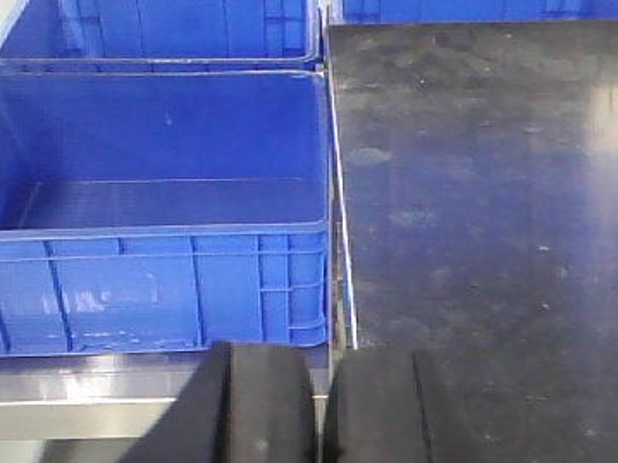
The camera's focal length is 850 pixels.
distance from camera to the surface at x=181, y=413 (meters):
0.099
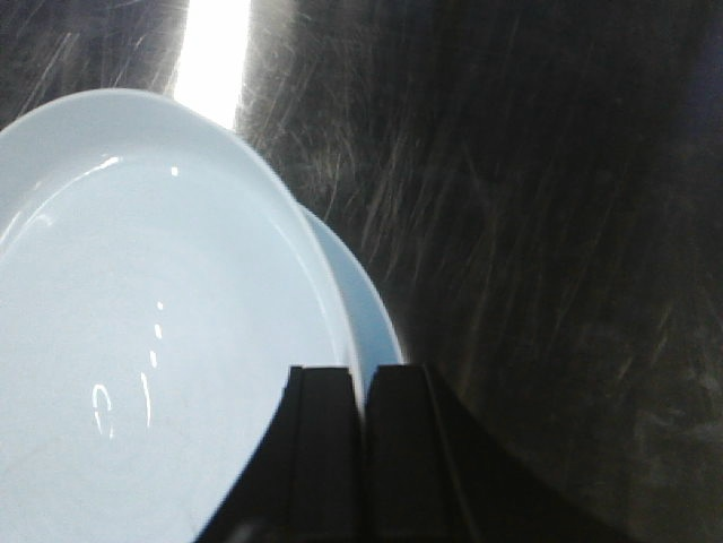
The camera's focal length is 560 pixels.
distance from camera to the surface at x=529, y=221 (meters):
0.207
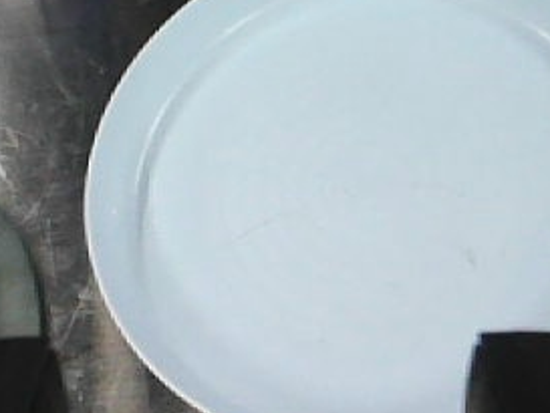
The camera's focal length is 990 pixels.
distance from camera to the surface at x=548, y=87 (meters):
0.330
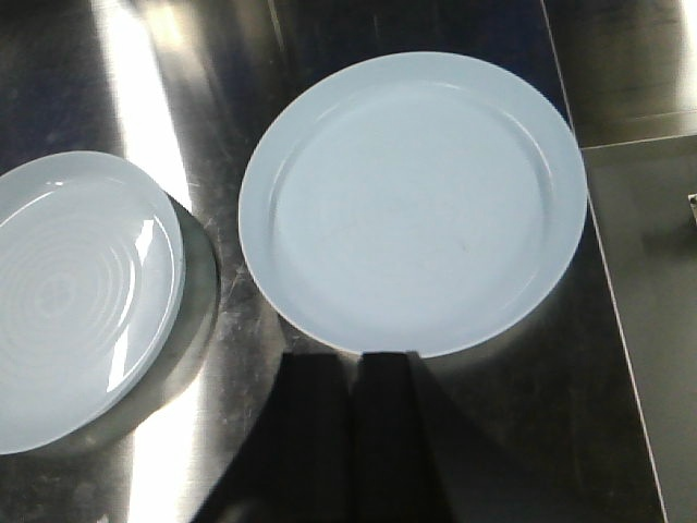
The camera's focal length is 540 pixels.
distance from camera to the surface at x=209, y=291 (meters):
0.314
